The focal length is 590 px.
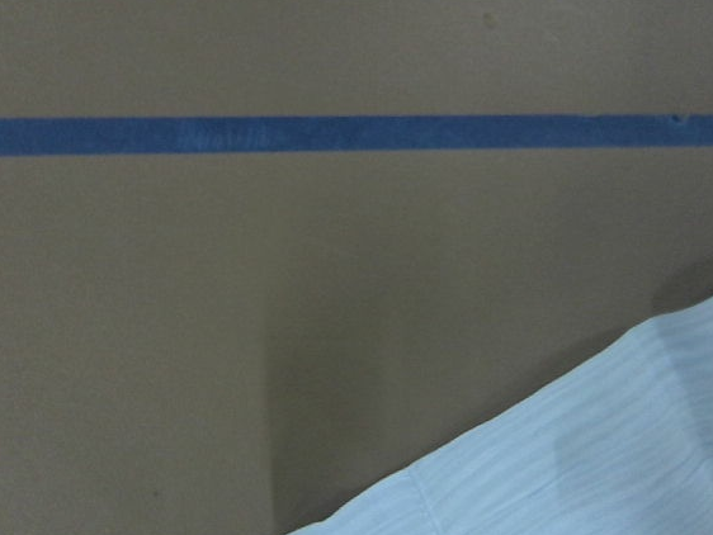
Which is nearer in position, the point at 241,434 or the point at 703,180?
the point at 241,434

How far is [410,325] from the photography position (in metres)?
0.172

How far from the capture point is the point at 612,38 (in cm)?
18.1

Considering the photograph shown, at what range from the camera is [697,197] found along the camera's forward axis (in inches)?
7.33

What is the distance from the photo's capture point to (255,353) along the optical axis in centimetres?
16.5

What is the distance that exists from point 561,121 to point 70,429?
6.50 inches

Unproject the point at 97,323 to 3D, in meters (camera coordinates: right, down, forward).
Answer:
(-0.070, 0.015, 0.157)

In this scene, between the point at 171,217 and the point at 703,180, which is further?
the point at 703,180

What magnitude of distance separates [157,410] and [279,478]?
0.039m

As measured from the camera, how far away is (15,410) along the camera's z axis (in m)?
0.154

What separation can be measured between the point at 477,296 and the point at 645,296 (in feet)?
0.176

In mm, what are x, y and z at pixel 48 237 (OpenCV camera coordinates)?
(-82, -8, 155)

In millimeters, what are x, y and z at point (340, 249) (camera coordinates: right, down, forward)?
(-5, -5, 168)

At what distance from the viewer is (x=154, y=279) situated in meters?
0.160

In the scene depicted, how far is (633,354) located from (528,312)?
0.119 feet

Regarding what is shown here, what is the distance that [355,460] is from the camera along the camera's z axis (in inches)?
6.70

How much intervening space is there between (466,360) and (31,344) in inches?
4.76

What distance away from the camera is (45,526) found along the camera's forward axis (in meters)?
0.156

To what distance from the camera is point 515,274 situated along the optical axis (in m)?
0.177

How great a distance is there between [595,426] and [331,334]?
8.5 centimetres

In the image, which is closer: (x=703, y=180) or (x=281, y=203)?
(x=281, y=203)
